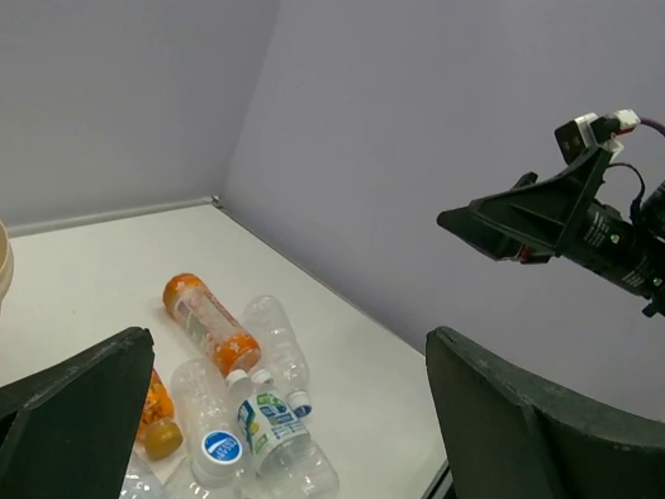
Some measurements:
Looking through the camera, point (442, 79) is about 86cm away.
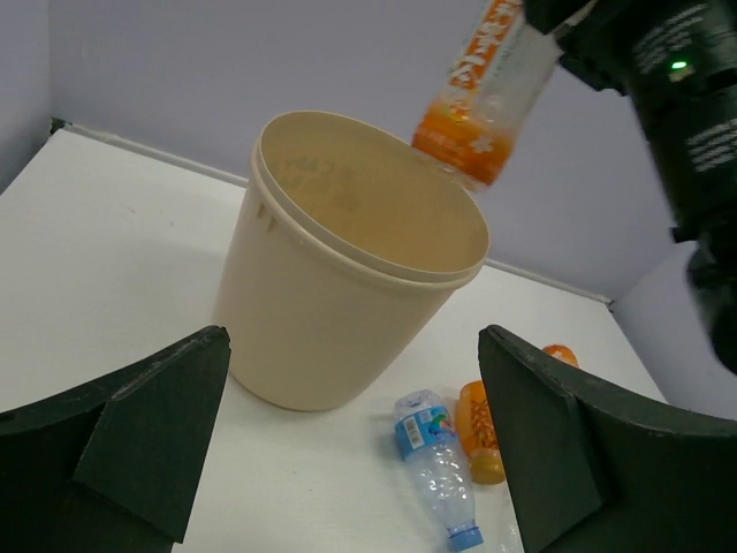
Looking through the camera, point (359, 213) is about 56cm away.
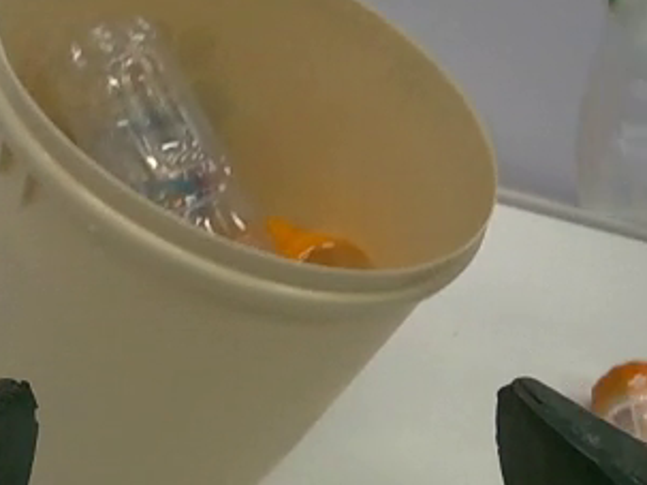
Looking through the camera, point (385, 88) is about 46cm away.
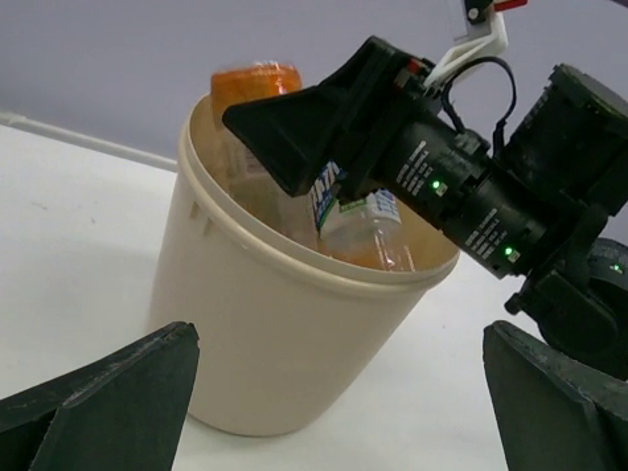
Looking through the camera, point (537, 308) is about 27cm away.
